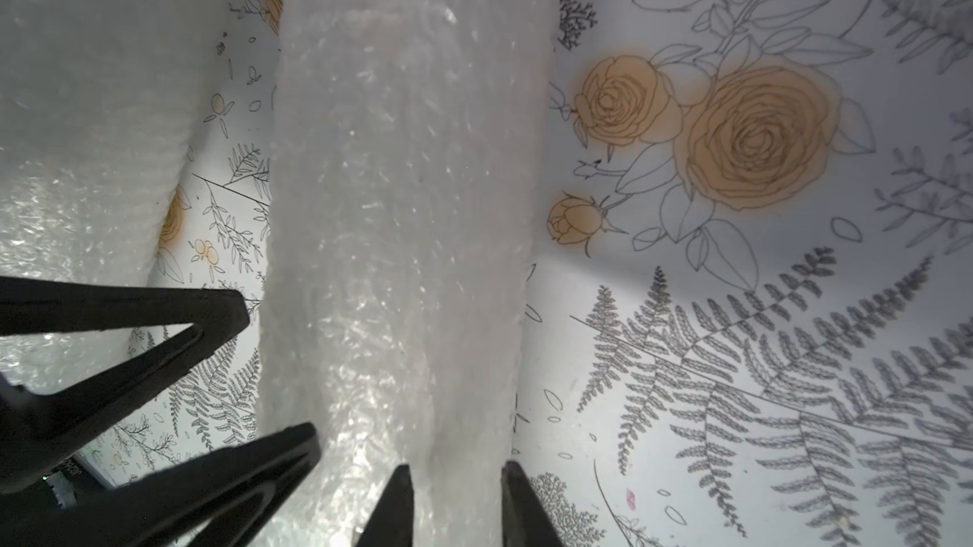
How far ahead along the tool axis is the bubble wrap at pixel (74, 19) from the TCP, in cm? 9.4 centimeters
In this picture, the bubble wrap at pixel (74, 19) is left of the gripper or right? Left
